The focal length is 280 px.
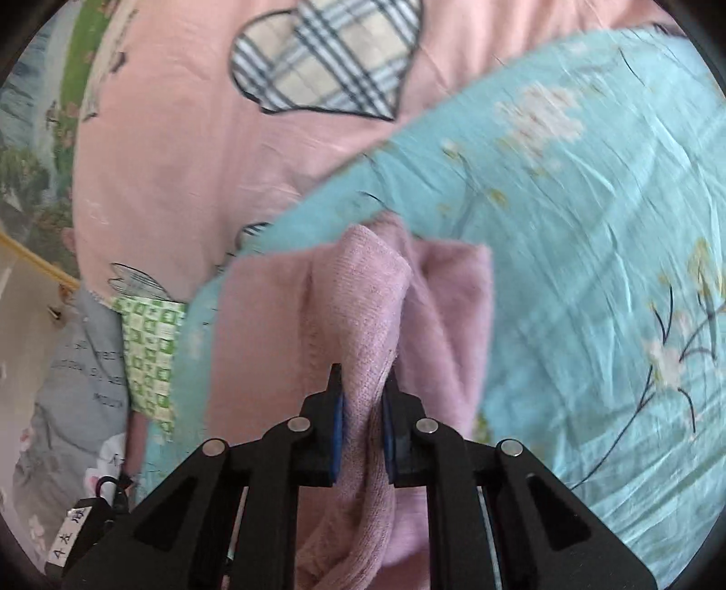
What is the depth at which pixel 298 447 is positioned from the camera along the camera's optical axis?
6.6cm

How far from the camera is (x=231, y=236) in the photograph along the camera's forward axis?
363 mm

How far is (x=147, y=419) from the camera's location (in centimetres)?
56.2

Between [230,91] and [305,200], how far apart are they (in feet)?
0.48

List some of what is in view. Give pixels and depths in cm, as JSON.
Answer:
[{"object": "blue flowered sheet", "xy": [590, 218], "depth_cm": 10.3}, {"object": "pink blanket", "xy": [173, 136], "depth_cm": 21.2}]

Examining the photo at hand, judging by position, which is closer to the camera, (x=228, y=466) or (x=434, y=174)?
(x=228, y=466)

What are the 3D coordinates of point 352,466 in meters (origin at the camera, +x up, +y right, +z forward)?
(-0.059, -0.003, 0.086)

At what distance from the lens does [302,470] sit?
6.1cm

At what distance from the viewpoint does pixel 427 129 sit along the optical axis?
7.67 inches

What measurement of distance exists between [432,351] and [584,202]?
115 mm

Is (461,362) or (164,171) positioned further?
(164,171)

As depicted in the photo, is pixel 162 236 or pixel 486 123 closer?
pixel 486 123

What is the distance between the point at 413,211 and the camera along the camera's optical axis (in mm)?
192

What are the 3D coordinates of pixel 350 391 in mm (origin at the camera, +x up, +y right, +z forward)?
(-31, -4, 90)

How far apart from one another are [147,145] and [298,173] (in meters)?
0.19

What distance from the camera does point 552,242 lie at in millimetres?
119

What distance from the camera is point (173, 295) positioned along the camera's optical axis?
50.0 centimetres
